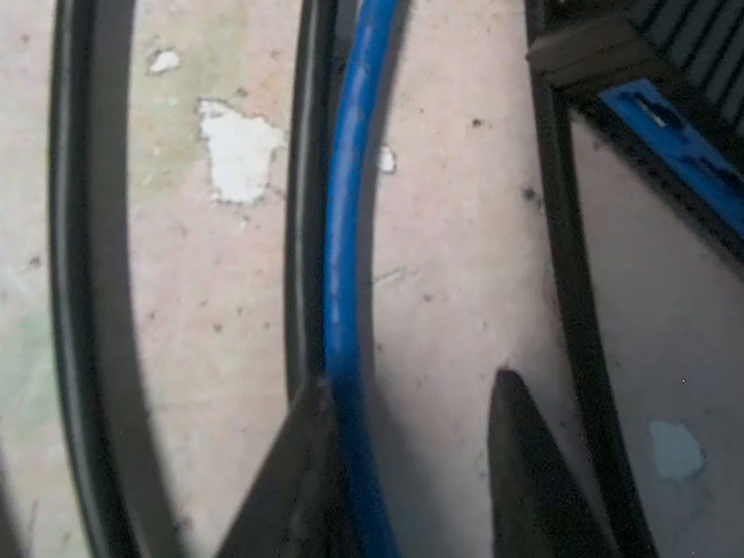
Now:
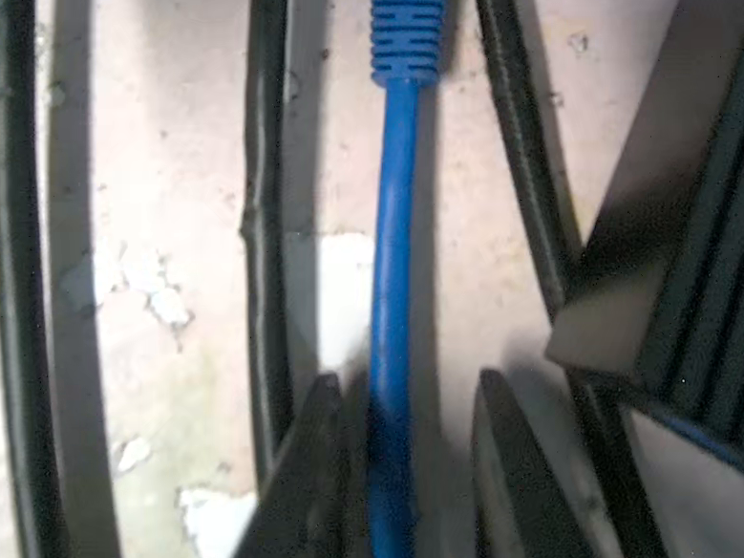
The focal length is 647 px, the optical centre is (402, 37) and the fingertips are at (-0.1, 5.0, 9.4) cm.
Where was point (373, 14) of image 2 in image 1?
out of view
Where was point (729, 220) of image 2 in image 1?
out of view
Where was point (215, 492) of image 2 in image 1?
[230, 109]
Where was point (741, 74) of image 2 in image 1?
out of view
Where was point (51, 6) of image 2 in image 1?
out of view
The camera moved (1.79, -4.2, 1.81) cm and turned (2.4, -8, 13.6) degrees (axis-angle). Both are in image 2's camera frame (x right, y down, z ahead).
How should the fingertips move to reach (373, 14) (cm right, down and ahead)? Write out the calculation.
Match in image 1: out of view, so can't triangulate
Depth ~ 10.6 cm
Right of the camera = (x - centre x) * depth / focal length = (373 - 402) * 10.6 / 647 = -0.5 cm
Down from the camera = (y - centre y) * depth / focal length = (14 - 37) * 10.6 / 647 = -0.4 cm
Offset = (right, down, depth) - fingertips = (-0.5, -0.4, 10.6) - (-0.1, 5.0, 9.4) = (-0.4, -5.4, 1.2) cm
Is that point where the fingertips would close? no
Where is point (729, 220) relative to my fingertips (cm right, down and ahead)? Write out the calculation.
Match in image 1: out of view, so can't triangulate
Depth ~ 7.5 cm
Right of the camera = (x - centre x) * depth / focal length = (729 - 402) * 7.5 / 647 = 3.8 cm
Down from the camera = (y - centre y) * depth / focal length = (220 - 37) * 7.5 / 647 = 2.1 cm
Offset = (right, down, depth) - fingertips = (3.8, 2.1, 7.5) - (-0.1, 5.0, 9.4) = (3.9, -2.9, -1.9) cm
Is that point where the fingertips would close? no
